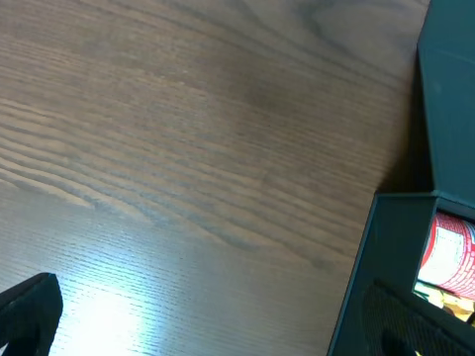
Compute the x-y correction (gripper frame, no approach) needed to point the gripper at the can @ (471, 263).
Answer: 21.4 centimetres right, 10.4 centimetres down.
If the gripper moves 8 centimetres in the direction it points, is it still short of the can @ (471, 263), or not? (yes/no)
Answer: Yes.
